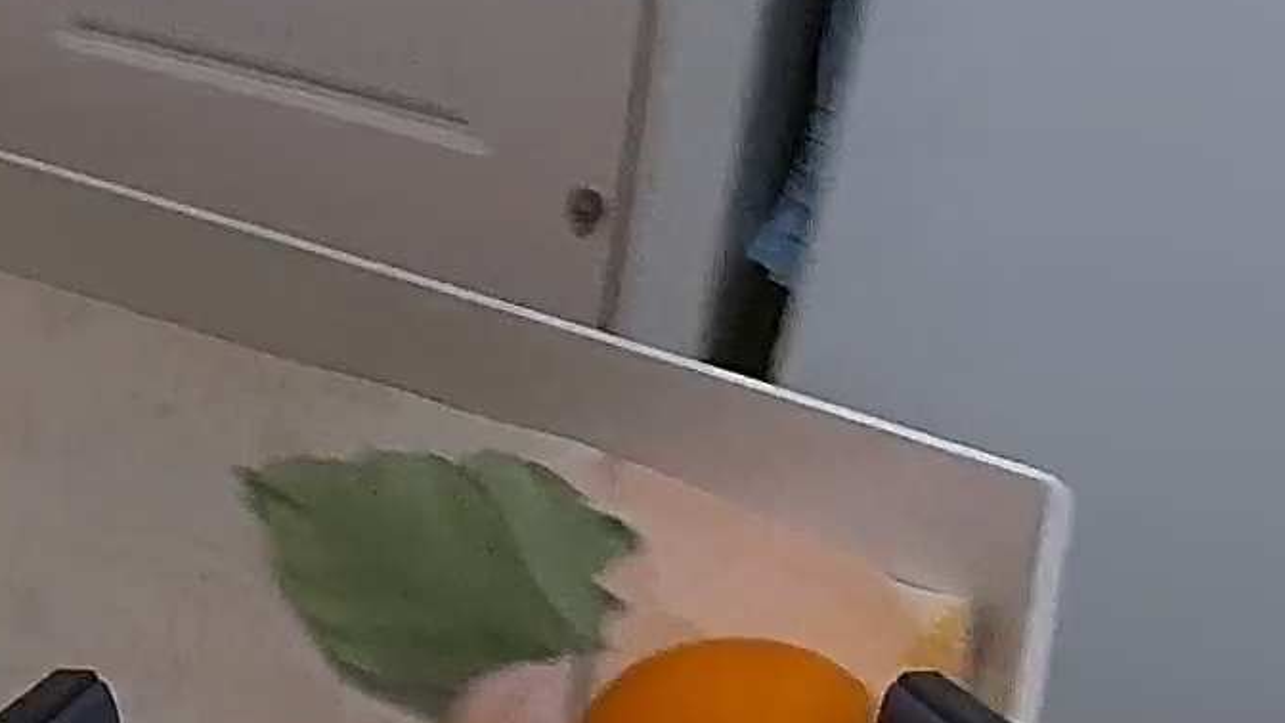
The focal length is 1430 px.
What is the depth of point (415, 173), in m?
1.37
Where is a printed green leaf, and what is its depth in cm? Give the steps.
Location: (431, 572)
Edges: (293, 610), (592, 506)
Size in the image = √((592 - 293)² + (610 - 506)²) = 317 px
Real size ≈ 5.3 cm
Distance = focal length · real size / size in the image = 1430 · 5.3 / 317 = 23.9 cm
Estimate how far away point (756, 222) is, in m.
0.31
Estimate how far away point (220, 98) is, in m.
1.40
